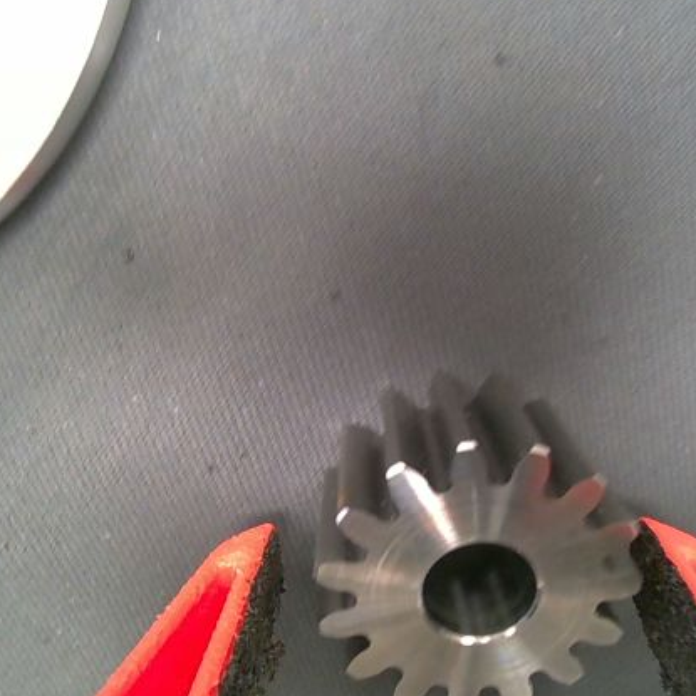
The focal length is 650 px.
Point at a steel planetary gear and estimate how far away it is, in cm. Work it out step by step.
Location: (470, 559)
Opposite edges: (362, 427), (553, 678)
Size in pixels = sqrt((553 - 362)^2 + (678 - 427)^2) = 315 px
Real size: about 4.5 cm
Depth = focal length * real size / size in pixels = 650 * 4.5 / 315 = 9.3 cm
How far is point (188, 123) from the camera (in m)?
0.082
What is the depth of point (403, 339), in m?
0.094
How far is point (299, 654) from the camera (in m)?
0.114
